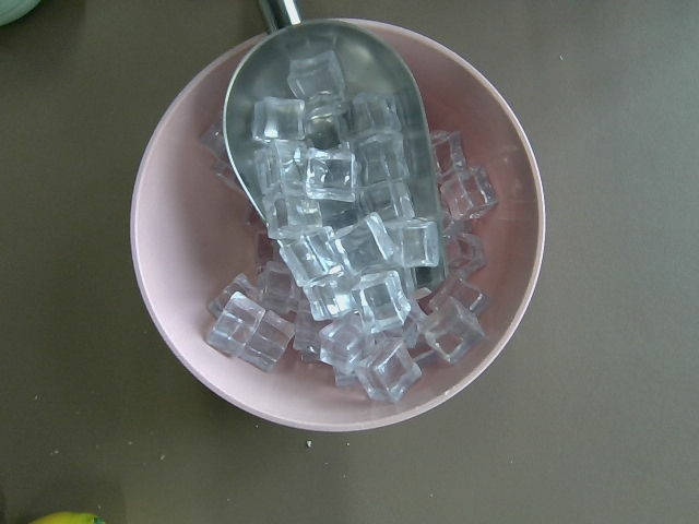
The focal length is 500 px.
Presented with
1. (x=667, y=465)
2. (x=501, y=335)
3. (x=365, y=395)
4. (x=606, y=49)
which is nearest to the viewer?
(x=501, y=335)

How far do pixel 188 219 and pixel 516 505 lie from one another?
0.875 ft

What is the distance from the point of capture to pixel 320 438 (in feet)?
1.083

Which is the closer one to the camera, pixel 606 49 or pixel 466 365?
pixel 466 365

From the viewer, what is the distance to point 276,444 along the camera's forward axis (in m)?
0.332

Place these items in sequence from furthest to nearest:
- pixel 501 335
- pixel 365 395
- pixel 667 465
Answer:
pixel 667 465
pixel 365 395
pixel 501 335

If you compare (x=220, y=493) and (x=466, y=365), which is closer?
(x=466, y=365)

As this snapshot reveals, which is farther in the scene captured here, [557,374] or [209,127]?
[557,374]

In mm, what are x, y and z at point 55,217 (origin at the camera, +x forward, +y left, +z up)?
(355, 208, 30)

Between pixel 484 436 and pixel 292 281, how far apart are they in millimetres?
160

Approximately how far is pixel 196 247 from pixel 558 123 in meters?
0.246

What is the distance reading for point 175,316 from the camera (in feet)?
0.842

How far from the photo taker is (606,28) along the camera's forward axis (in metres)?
0.339

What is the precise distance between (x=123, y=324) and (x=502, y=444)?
264 mm

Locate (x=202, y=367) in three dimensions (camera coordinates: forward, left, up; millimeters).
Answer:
(244, 72, -52)

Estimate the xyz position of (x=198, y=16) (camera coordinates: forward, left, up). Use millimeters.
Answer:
(360, 109, 174)

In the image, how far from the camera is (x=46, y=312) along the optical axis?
35.0 centimetres

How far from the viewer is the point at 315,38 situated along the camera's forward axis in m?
0.240

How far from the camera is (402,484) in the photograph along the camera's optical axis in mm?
324

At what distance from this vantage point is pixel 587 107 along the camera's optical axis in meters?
0.335

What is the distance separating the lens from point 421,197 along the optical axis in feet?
0.816

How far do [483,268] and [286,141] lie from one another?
5.06 inches

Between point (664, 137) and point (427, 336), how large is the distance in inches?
8.56
